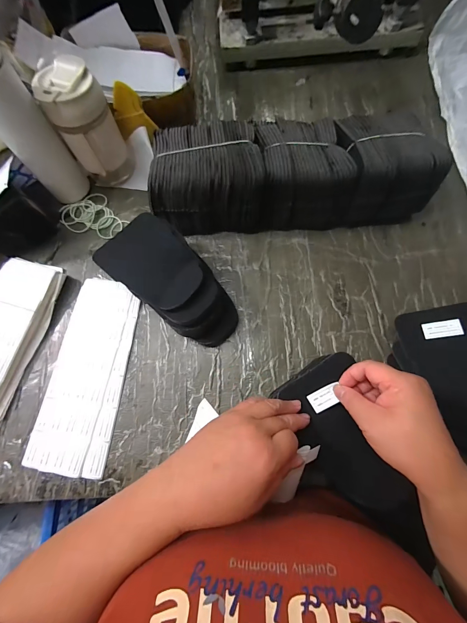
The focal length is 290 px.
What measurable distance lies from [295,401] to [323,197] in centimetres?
27.1

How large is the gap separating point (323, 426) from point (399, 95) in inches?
23.14

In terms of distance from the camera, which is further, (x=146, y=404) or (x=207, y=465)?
(x=146, y=404)

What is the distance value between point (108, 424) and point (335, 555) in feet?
0.98

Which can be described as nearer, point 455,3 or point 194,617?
point 194,617

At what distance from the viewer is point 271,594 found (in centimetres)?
19.7

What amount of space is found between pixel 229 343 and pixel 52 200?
0.40m

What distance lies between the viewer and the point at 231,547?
22.8cm

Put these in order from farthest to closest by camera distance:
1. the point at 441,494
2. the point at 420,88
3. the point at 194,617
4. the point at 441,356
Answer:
the point at 420,88, the point at 441,356, the point at 441,494, the point at 194,617

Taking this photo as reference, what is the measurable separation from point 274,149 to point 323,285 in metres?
0.20

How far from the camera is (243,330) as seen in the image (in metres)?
0.42

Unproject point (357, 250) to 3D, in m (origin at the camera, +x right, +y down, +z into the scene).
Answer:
(0.192, -0.095, 0.451)

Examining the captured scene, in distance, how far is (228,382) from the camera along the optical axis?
1.319 ft

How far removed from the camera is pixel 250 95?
1.841ft

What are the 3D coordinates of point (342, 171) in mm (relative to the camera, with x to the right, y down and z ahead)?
(140, -180, 374)

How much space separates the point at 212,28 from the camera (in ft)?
1.97

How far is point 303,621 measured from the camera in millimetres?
184

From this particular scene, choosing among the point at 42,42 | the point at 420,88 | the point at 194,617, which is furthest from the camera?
the point at 420,88

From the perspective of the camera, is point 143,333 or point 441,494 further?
point 143,333

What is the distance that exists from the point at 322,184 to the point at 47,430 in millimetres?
485

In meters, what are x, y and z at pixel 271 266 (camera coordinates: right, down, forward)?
(0.059, -0.070, 0.452)

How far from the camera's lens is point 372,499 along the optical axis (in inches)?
12.51

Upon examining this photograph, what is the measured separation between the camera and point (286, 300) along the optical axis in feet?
1.42
